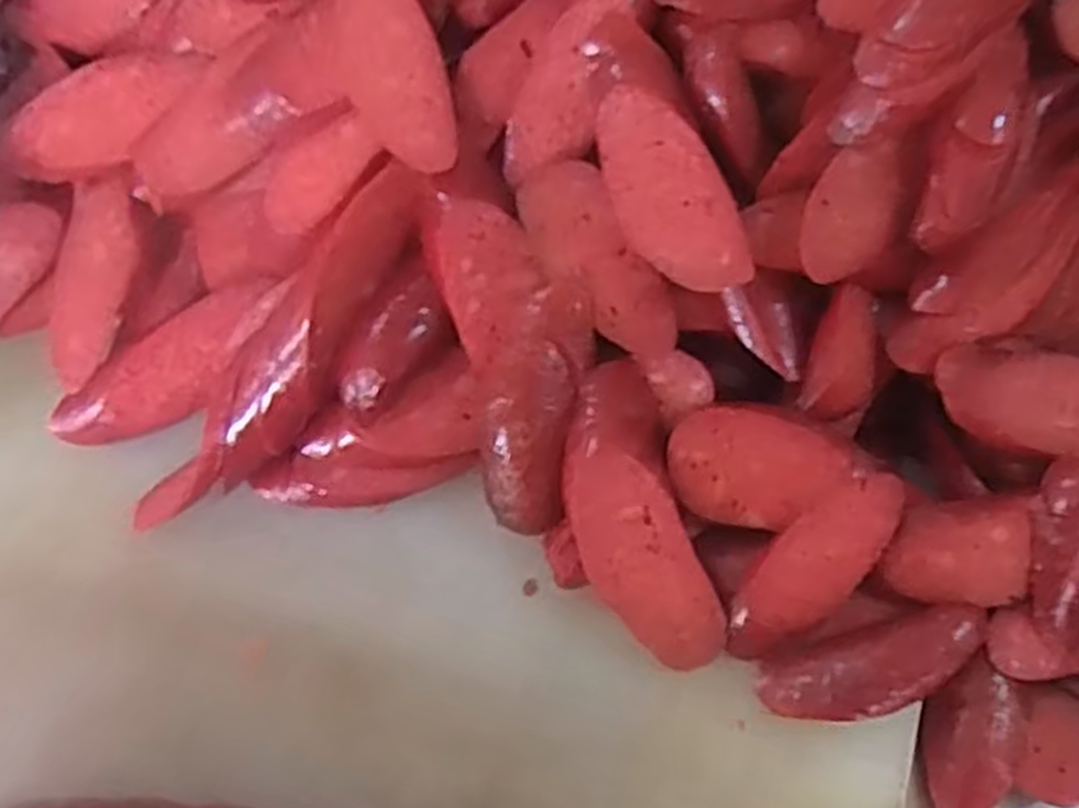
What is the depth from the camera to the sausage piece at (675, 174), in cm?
34.2
